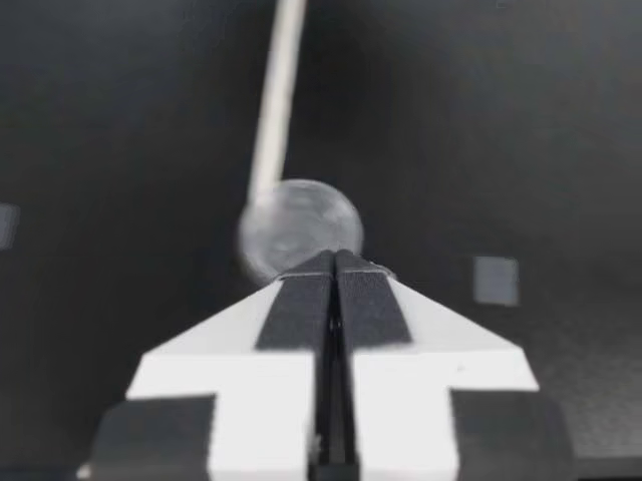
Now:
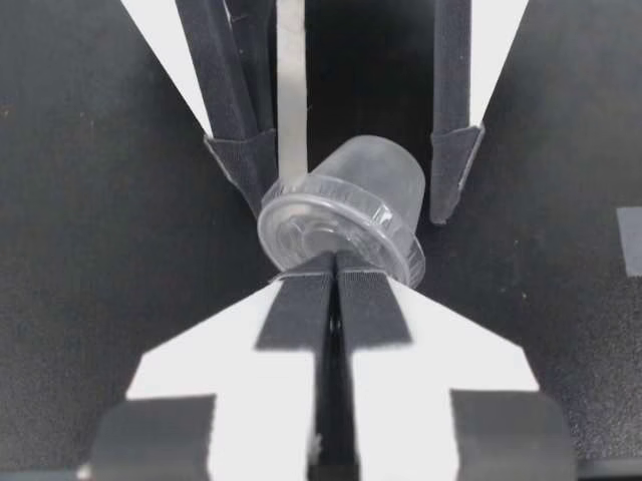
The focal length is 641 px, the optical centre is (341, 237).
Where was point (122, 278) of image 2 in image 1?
[129, 252]
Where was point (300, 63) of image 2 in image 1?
[278, 121]
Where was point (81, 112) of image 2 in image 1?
[113, 128]
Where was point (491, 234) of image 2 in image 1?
[391, 261]
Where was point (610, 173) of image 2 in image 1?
[475, 232]
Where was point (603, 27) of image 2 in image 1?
[487, 133]
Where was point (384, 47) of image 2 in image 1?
[338, 120]
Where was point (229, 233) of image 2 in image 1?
[211, 232]
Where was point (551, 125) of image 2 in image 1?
[442, 194]
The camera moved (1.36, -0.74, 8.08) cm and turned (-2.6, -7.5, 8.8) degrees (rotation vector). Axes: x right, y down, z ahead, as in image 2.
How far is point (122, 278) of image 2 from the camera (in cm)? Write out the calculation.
In image 1: (129, 252)
Lens distortion: small
With the camera's turn undone = (129, 252) rotated by (2.6, 7.5, -8.8) degrees = (221, 248)
Shift in x = 221 − 122 = 99 px
Pixels from centre = 221 − 341 = -120 px
Depth = (focal length × move right − pixels from centre × move ahead) ÷ shift = (641 × 1.36 − (-120) × 8.08) ÷ 99 = (871.76 − (-969.6)) ÷ 99 = 1841.36 ÷ 99 = 18.6 cm
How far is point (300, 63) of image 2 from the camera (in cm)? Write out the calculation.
In image 1: (278, 121)
Lens distortion: small
With the camera's turn undone = (278, 121) rotated by (2.6, 7.5, -8.8) degrees = (342, 96)
Shift in x = 342 − 300 = 42 px
Pixels from centre = 342 − 341 = 1 px
Depth = (focal length × move right − pixels from centre × move ahead) ÷ shift = (641 × 1.36 − 1 × 8.08) ÷ 42 = (871.76 − 8.08) ÷ 42 = 863.68 ÷ 42 = 20.6 cm
